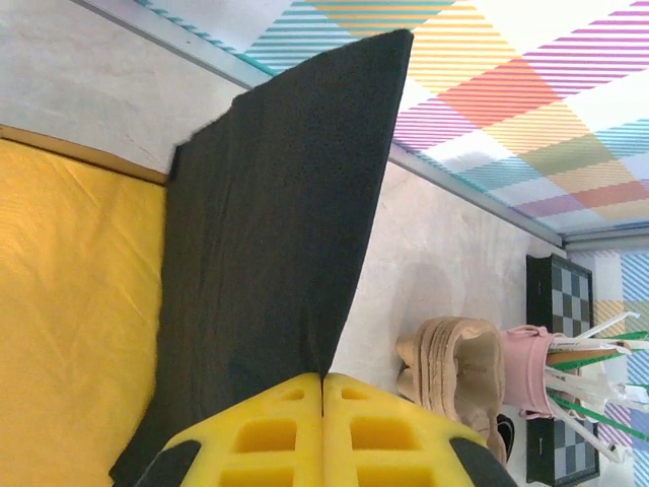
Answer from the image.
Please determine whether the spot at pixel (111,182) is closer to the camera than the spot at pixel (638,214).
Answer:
Yes.
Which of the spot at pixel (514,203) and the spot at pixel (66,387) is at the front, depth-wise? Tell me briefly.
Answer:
The spot at pixel (66,387) is closer.
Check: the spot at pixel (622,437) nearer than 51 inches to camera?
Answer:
Yes.
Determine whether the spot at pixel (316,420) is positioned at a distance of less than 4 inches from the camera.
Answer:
Yes.
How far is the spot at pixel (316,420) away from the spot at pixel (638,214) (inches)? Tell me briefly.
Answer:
Just about 32.7 inches.
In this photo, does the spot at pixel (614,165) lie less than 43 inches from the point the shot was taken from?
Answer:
Yes.
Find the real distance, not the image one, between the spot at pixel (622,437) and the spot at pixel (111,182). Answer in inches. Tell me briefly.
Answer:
Straight line: 36.1 inches.
